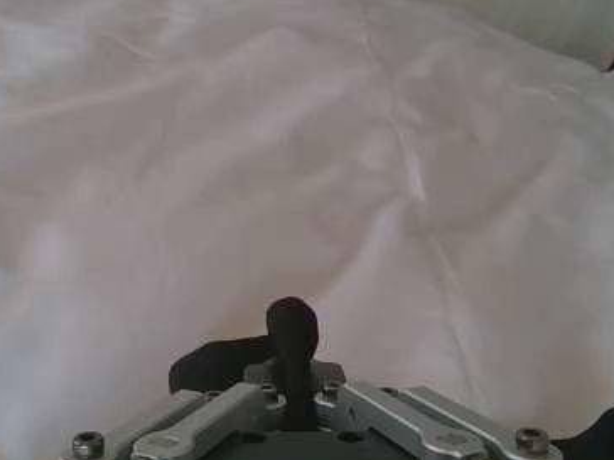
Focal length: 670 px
Find the depth of the spot at pixel (317, 53). In mm, please. Digits only. Answer: 655
From the camera, how far is the spot at pixel (356, 133), in mm? Digits only. Answer: 516
How far does the spot at pixel (437, 272) lie from the point of view of this shot, in mm? Digits only. Answer: 382
Camera-to-spot at pixel (344, 39) range, in mm? Digits only. Answer: 733
Answer this for the image: the spot at pixel (225, 317) closer to the camera than the spot at pixel (459, 37)? Return a boolean. Answer: True
how far is it the spot at pixel (437, 272) to the spot at pixel (459, 37)
In mm, please. Digits only. Answer: 693
